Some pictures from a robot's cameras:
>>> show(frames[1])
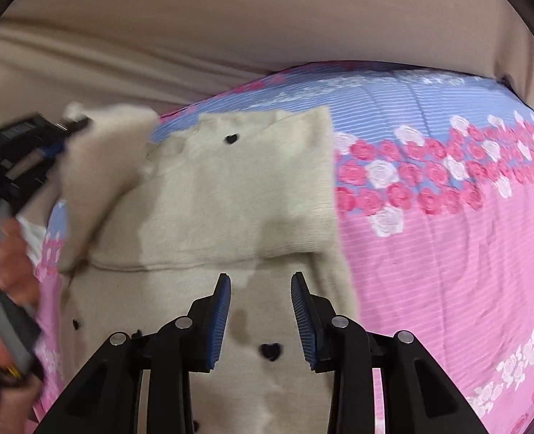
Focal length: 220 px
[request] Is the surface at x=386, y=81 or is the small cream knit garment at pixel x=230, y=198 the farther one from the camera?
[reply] surface at x=386, y=81
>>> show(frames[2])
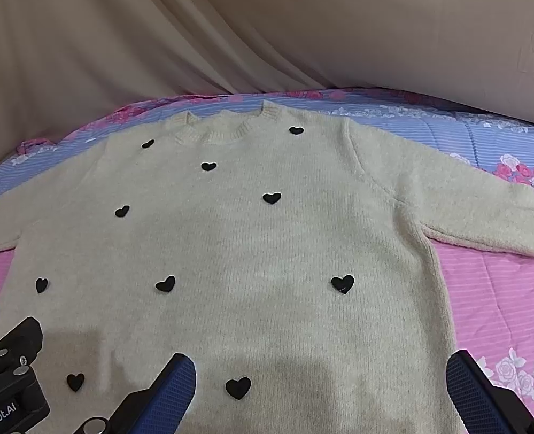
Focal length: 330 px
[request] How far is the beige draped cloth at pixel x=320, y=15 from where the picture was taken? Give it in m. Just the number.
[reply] 0.443
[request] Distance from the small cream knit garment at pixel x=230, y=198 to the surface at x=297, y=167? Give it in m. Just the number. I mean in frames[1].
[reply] 0.072
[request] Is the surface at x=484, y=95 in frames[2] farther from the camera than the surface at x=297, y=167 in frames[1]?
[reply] yes
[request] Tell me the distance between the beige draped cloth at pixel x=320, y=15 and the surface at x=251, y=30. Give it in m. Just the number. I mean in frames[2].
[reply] 0.116
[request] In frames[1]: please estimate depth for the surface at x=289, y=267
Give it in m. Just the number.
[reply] 0.185
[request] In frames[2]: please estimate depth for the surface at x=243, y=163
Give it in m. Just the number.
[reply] 0.348
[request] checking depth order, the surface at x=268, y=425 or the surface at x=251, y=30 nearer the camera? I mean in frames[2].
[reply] surface at x=268, y=425
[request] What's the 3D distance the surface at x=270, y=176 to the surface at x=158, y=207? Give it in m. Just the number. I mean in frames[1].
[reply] 0.132
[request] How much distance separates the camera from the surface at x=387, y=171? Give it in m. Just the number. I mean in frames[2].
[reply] 0.327
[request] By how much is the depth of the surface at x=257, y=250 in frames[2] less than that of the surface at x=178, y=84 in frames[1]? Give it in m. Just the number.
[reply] 0.095
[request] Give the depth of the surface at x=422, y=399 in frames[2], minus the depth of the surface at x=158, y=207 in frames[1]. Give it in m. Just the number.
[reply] -0.059
